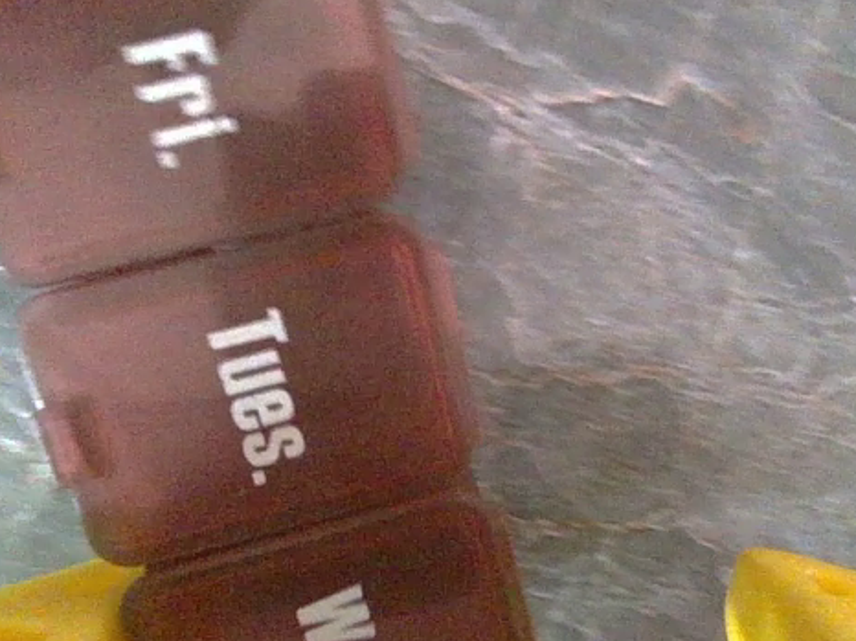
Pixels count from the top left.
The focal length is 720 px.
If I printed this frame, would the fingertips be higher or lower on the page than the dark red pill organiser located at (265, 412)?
lower
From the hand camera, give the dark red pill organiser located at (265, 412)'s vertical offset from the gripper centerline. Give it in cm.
3.2 up
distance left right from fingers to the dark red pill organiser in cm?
2.0 to the left
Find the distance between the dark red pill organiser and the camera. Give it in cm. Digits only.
7.1
